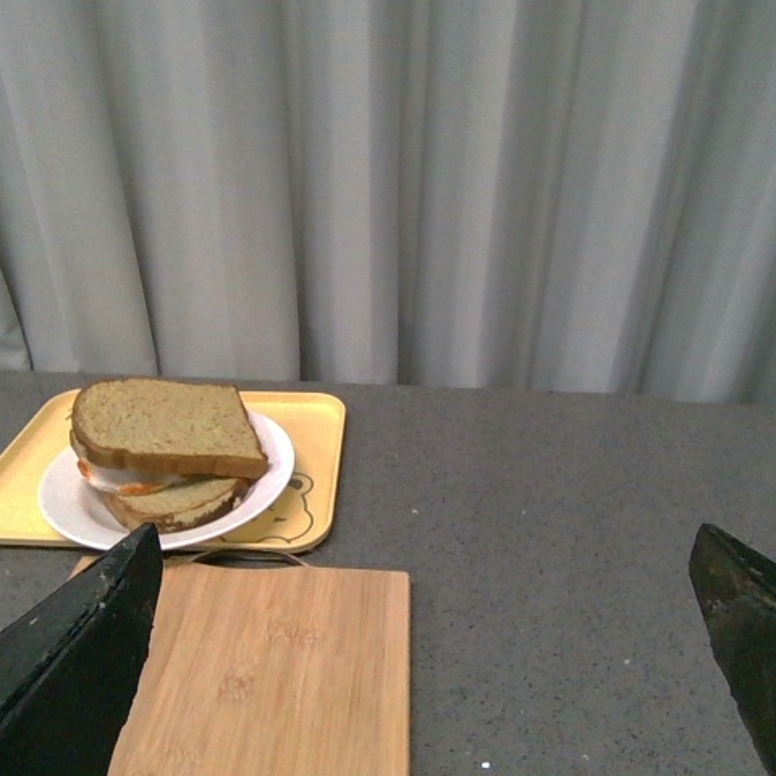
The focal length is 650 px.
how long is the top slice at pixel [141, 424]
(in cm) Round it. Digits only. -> 14
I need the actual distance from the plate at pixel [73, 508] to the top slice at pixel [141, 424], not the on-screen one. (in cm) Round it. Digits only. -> 8
